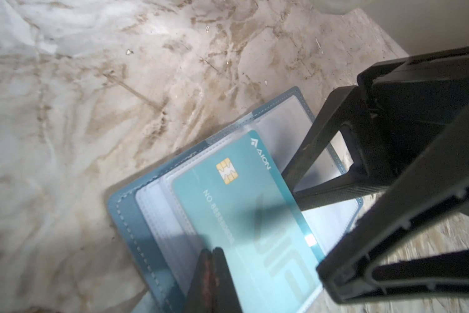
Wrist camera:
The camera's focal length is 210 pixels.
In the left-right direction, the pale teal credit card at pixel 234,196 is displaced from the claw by 1 centimeter to the right.
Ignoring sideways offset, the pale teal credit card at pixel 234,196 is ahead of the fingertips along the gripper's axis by 2 centimeters.
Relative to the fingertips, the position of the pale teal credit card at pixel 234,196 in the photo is higher.
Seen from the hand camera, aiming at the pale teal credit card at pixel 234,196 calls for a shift up.
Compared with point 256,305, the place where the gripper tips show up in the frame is higher.
